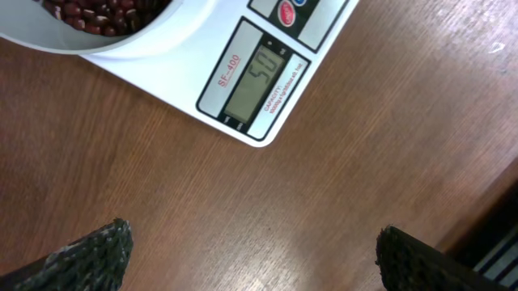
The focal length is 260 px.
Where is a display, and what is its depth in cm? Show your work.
Location: (267, 64)
Edges: (234, 118), (273, 52)
Apparent size = √((273 − 234)² + (118 − 52)²) = 77 px
Actual size ≈ 5.2 cm
Depth = focal length × actual size ÷ apparent size = 260 × 5.2 ÷ 77 = 17.6 cm
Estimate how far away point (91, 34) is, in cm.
14.6
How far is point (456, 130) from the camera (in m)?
0.220
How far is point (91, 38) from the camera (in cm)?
14.5
